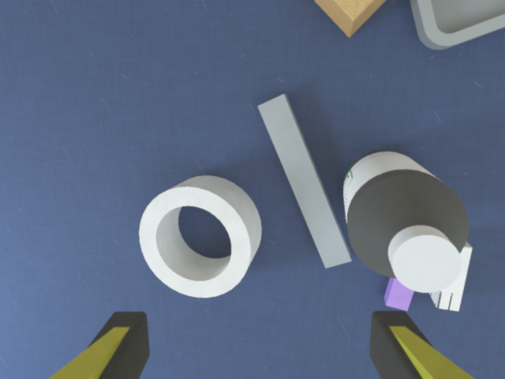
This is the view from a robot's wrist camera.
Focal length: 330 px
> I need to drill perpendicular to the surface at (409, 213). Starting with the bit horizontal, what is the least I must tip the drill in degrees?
~35°
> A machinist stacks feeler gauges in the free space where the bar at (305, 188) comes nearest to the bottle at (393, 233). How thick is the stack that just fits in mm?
~15 mm
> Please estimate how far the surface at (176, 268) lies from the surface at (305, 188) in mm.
~150 mm
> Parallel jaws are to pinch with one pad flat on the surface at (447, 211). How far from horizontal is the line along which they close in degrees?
~35°
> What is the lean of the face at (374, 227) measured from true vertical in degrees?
~35°
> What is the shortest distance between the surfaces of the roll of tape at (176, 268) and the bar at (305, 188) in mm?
~45 mm
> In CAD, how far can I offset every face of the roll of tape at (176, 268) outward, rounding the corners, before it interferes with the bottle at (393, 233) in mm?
~86 mm
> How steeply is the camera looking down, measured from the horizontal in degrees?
~70°
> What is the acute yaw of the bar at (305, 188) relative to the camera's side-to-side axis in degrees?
~66°
